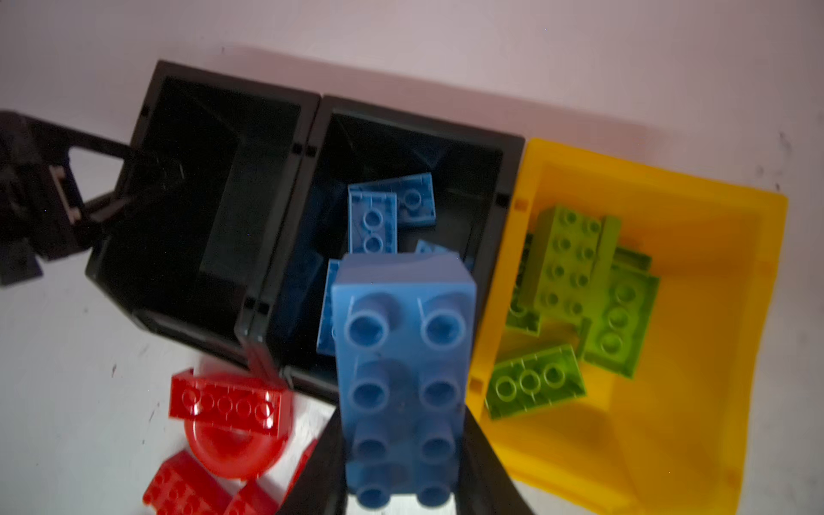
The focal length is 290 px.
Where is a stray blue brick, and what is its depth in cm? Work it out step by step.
Location: (373, 208)
Edges: (349, 222), (396, 222)
Size in pixels = 396 - 349 = 47 px
True size ~ 3.3 cm
Distance from the camera = focal length * true size / size in pixels = 290 * 3.3 / 47 = 20.4 cm
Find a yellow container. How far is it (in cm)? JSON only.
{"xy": [642, 447], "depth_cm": 16.2}
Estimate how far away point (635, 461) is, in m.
0.163
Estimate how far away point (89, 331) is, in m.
0.272
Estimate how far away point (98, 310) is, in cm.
27.2
